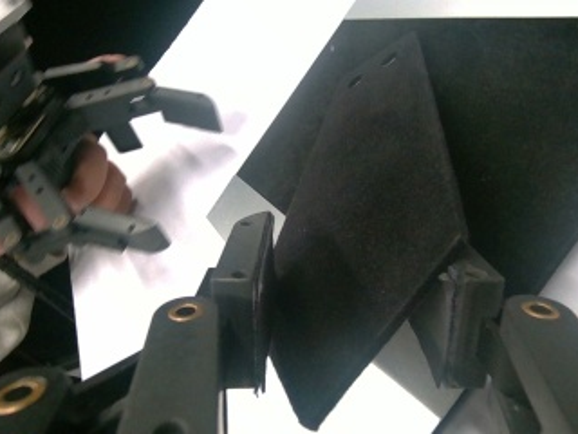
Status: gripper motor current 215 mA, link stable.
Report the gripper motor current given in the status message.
215 mA
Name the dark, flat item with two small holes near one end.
A flat black panel
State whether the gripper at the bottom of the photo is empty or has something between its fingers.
Something is between its fingers
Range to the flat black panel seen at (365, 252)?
approximately 8.2 cm
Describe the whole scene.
A black gripper at the bottom of the view has a flat, dark panel between its fingers, above white and dark surfaces. On the left, another dark gripper-like device is visible with part of a person's hand behind it.
